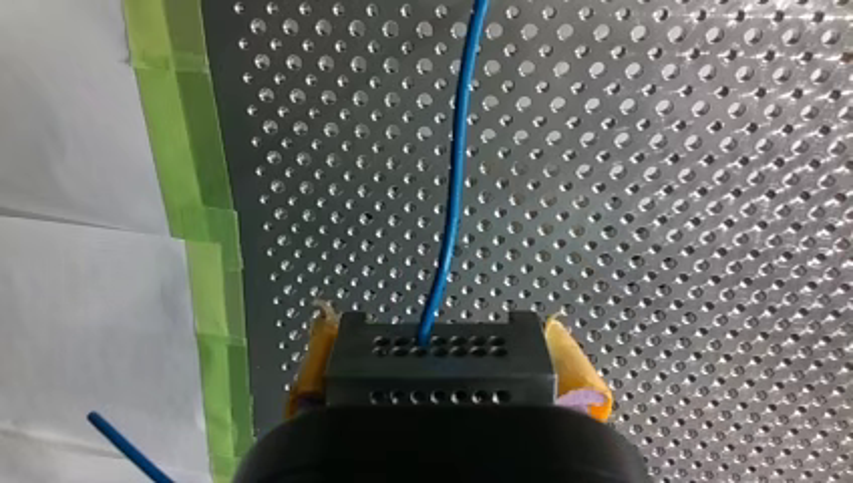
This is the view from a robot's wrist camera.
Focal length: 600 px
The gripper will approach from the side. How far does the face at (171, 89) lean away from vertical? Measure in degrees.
About 90°
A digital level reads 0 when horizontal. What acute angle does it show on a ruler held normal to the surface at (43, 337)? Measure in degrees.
About 86°
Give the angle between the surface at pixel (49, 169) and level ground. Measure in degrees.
About 3°
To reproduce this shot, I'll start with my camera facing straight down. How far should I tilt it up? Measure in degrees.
About 26°
